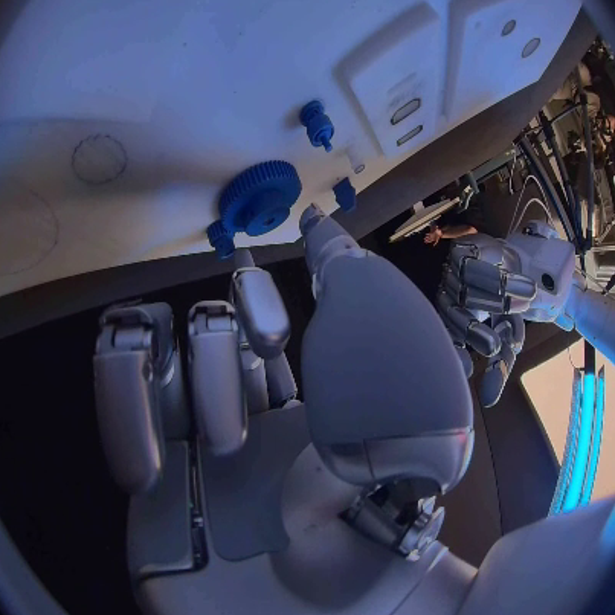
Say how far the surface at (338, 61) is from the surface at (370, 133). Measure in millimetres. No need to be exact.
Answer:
Straight line: 72 millimeters.
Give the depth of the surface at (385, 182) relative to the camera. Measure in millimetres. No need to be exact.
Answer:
248 millimeters, roughly.
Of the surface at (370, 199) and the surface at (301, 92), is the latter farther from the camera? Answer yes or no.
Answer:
No.
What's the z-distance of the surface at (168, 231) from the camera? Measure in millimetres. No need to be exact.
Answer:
I'd say 116 millimeters.
